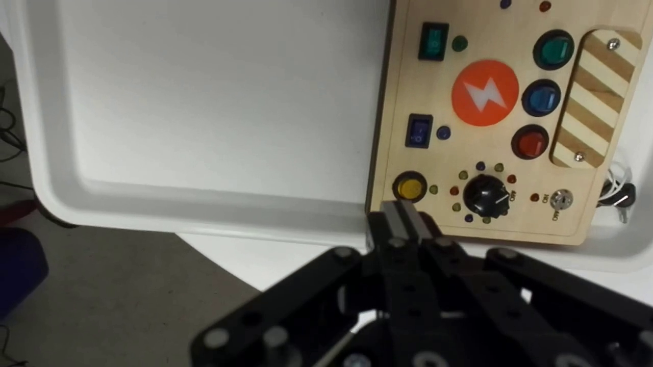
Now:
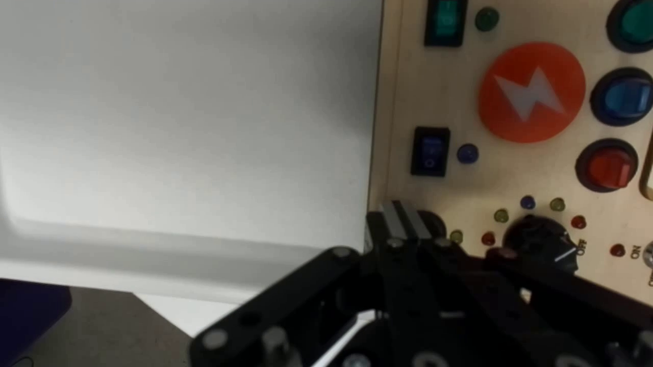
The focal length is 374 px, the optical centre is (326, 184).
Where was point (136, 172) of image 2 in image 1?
[192, 142]
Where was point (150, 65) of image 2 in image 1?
[209, 60]
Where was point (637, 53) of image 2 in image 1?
[551, 70]
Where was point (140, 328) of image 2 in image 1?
[120, 293]
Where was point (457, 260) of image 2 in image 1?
on the gripper
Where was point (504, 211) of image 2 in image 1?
[465, 172]
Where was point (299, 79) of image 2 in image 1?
[324, 75]
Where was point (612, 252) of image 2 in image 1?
[531, 198]
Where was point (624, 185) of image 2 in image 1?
[540, 155]
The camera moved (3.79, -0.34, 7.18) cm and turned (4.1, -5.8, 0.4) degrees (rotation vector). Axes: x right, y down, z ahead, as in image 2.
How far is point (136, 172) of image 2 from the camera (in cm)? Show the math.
Same point in image 1: (192, 142)
Lens distortion: small
Corrected for the turn = (192, 142) rotated by (-4.1, 5.8, -0.4) degrees = (234, 171)
Parallax in x = 234 - 136 = 98 px
Pixels from centre = 234 - 326 = -92 px
Depth = (focal length * move right - pixels from centre * move ahead) / parallax = (374 * 3.79 - (-92) * 7.18) / 98 = (1417.46 - (-660.56)) / 98 = 2078.02 / 98 = 21.2 cm
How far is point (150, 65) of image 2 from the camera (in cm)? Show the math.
Same point in image 1: (209, 60)
Lens distortion: small
Corrected for the turn = (209, 60) rotated by (-4.1, 5.8, -0.4) degrees = (251, 92)
Parallax in x = 251 - 150 = 101 px
Pixels from centre = 251 - 326 = -75 px
Depth = (focal length * move right - pixels from centre * move ahead) / parallax = (374 * 3.79 - (-75) * 7.18) / 101 = (1417.46 - (-538.5)) / 101 = 1955.96 / 101 = 19.4 cm
